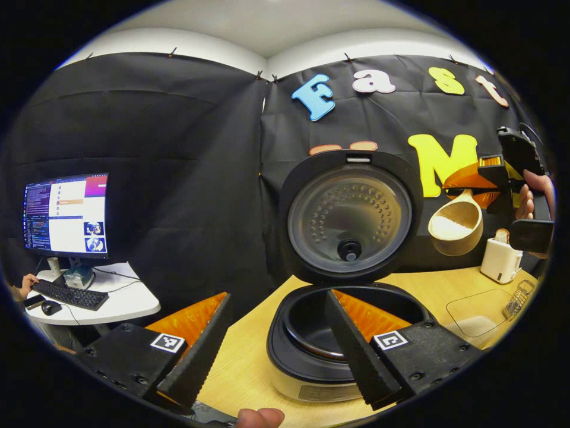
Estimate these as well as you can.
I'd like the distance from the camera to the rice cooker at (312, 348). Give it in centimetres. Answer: Approximately 13.6 centimetres.
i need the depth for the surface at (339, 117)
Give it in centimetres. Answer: Approximately 76.1 centimetres.
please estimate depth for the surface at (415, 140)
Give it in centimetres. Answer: Approximately 55.9 centimetres.
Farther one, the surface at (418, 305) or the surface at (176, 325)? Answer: The surface at (418, 305).
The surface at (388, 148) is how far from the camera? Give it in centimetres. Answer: Approximately 64.3 centimetres.
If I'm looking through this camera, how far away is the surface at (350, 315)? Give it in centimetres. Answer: Approximately 10.0 centimetres.
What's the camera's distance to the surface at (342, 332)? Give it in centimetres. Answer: Approximately 9.3 centimetres.
